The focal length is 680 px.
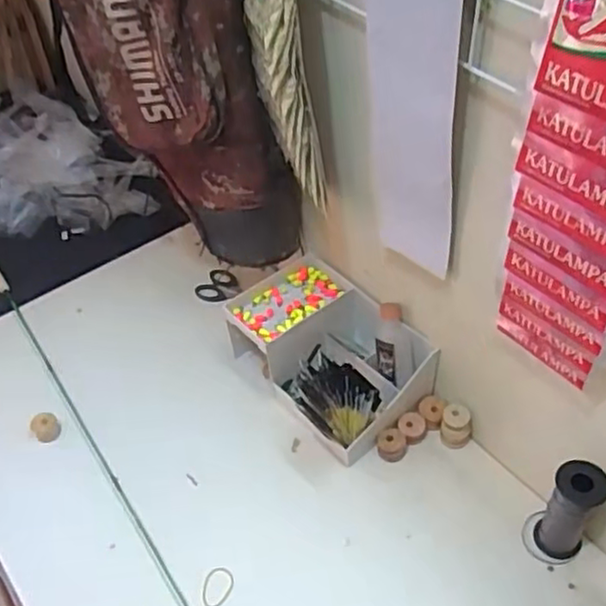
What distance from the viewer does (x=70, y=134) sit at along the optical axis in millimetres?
1166

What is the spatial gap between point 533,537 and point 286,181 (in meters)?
0.500

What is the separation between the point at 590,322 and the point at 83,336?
2.270 feet

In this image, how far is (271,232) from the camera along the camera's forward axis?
0.856 m

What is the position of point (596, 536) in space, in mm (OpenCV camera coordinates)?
(303, 243, 666)

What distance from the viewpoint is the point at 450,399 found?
775mm

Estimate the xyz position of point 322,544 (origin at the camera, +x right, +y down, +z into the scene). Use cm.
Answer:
(2.2, 26.1, 70.3)

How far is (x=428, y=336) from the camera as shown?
0.765m

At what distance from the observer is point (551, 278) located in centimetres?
52.4

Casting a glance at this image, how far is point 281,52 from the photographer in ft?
2.035

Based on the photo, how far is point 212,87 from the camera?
704 mm

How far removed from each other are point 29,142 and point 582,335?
0.955m

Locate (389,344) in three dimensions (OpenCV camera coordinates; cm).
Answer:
(10.3, 5.2, 78.0)

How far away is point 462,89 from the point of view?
21.67 inches

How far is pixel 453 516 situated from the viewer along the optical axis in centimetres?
71.2

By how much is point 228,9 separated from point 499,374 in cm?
45.6

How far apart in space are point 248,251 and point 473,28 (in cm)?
43.0
